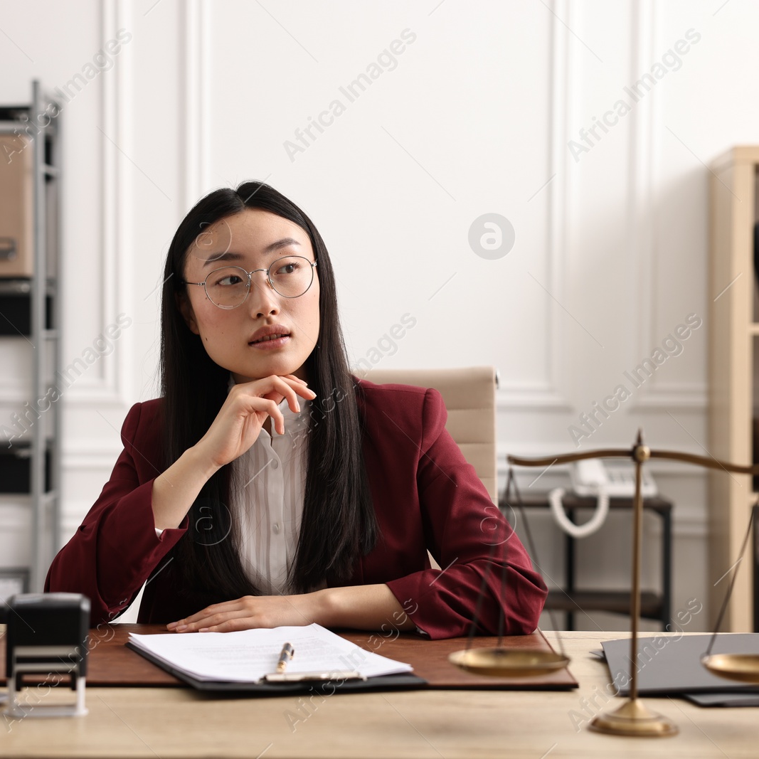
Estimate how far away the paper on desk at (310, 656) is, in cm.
104.4
